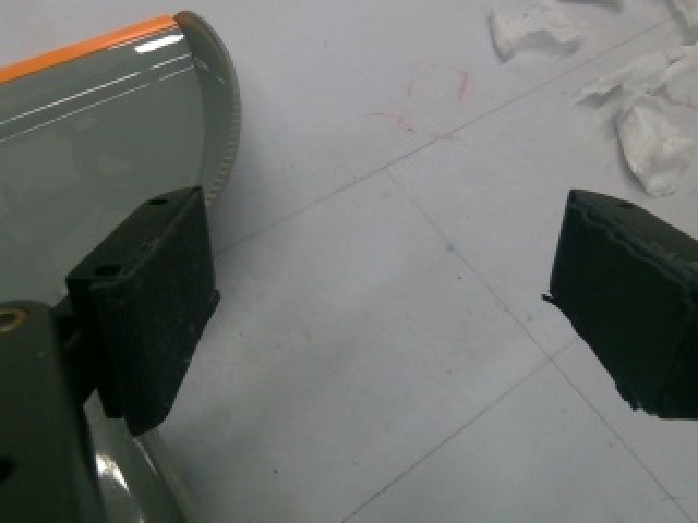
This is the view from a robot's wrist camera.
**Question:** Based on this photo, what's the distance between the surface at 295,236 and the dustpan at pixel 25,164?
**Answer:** 4 inches.

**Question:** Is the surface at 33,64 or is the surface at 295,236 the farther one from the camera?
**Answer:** The surface at 33,64.

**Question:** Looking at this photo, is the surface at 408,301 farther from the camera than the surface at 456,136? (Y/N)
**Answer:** N.

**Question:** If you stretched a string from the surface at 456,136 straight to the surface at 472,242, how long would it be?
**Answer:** 2 inches.

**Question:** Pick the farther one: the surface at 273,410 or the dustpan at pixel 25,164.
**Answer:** The dustpan at pixel 25,164.

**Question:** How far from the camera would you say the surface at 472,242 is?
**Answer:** 7 inches.

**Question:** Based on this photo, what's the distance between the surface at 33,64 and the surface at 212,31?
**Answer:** 3 inches.

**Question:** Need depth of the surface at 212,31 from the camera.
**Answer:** 7 inches.

